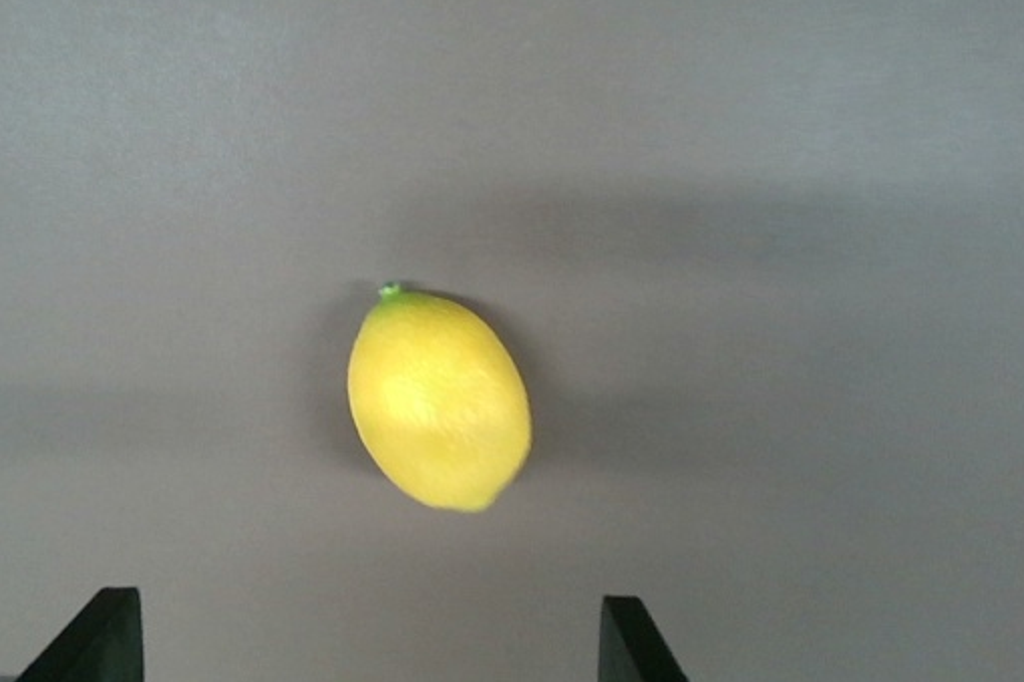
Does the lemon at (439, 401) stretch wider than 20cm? No.
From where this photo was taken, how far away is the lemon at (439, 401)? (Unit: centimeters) 28.8cm.
